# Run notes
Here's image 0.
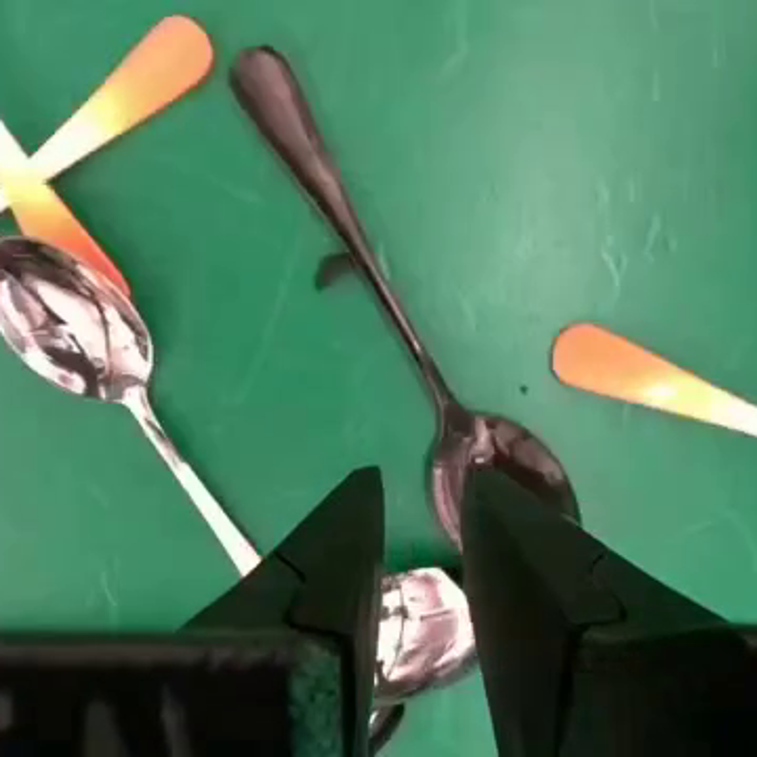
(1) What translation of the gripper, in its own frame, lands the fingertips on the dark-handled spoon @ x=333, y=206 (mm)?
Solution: 15 millimeters to the left, 33 millimeters up and 107 millimeters forward from the fingertips.
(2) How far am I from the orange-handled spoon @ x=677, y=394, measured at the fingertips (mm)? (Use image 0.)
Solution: About 133 millimeters.
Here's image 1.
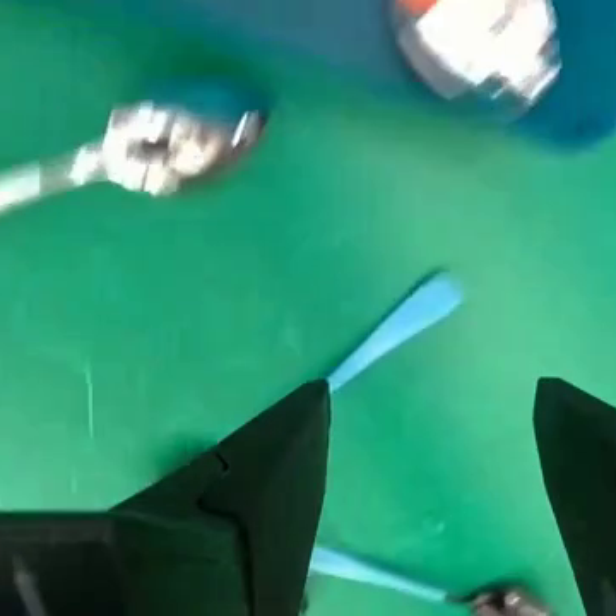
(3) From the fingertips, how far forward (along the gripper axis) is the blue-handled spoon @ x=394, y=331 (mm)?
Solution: 132 millimeters more.
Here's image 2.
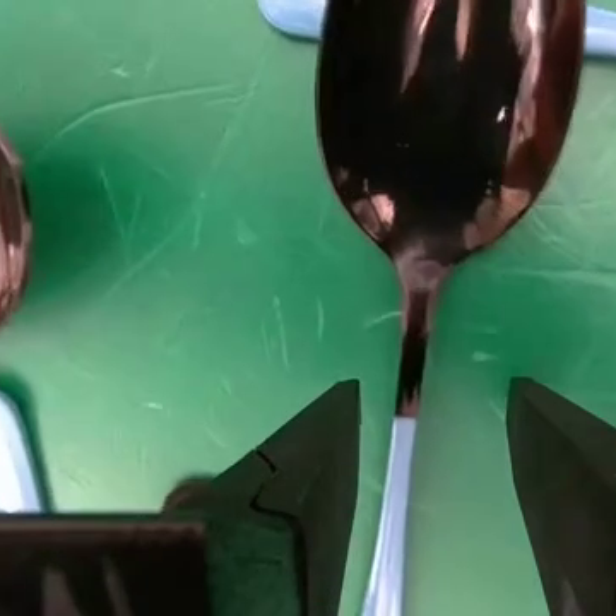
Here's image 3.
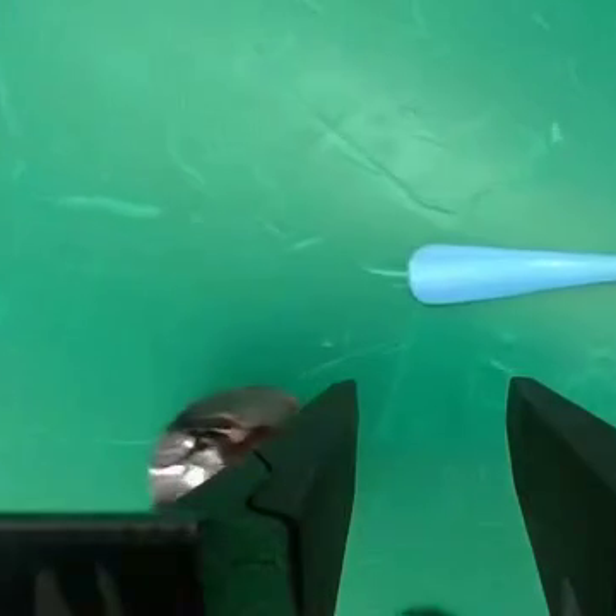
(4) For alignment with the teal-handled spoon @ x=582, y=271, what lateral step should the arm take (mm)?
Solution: Best guess: 56 millimeters to the right.
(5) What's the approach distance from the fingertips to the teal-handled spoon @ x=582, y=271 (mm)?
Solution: 72 millimeters.
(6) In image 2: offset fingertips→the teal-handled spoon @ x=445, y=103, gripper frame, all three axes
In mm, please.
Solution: Travel 1 millimeter to the right, 55 millimeters up and 2 millimeters forward.
